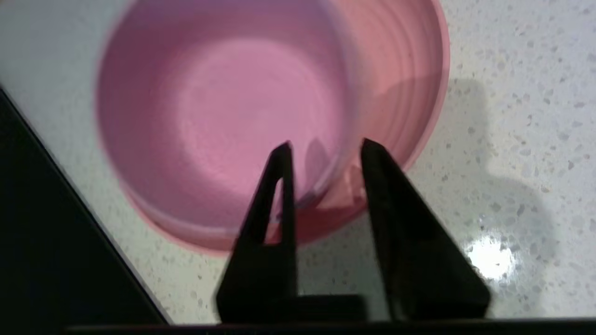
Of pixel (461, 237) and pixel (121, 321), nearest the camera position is pixel (461, 237).
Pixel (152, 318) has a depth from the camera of 0.180 m.
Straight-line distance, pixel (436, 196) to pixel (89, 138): 0.253 m.
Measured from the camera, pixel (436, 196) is 0.153 m away.
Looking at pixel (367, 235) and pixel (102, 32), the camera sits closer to pixel (367, 235).
